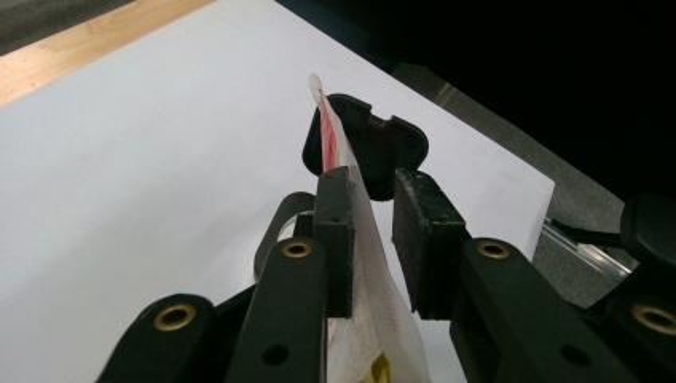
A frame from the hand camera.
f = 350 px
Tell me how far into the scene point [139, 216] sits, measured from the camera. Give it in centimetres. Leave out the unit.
29.5

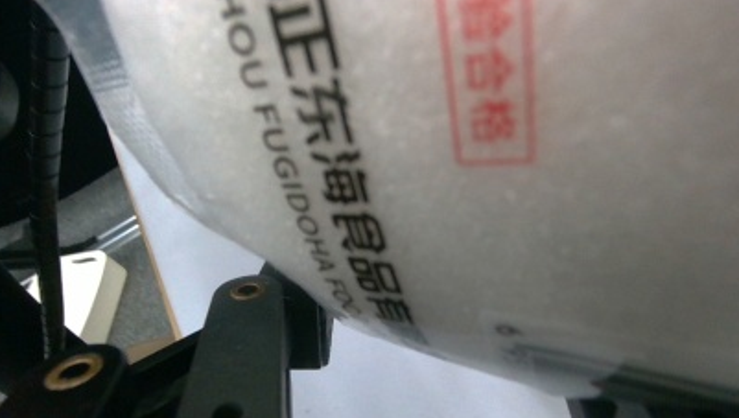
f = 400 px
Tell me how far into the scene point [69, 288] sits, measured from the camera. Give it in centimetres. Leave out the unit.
103.4

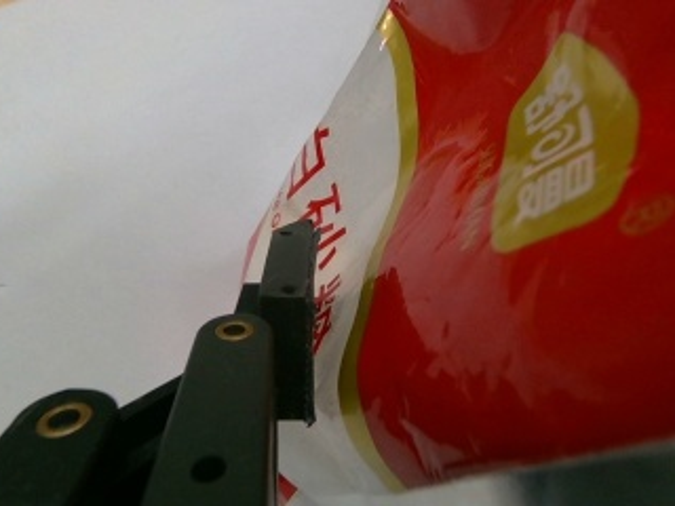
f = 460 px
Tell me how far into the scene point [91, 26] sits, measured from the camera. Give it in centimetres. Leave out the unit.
28.5

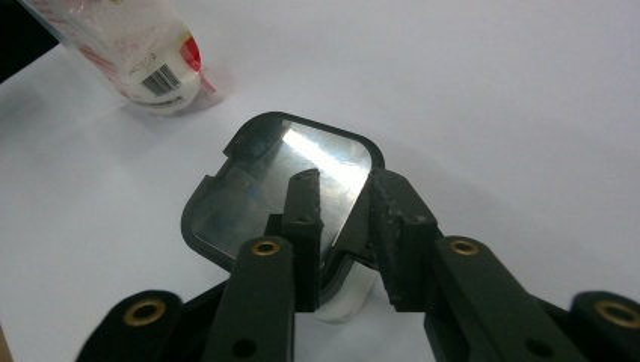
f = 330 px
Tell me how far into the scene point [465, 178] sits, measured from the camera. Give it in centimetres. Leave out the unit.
21.0

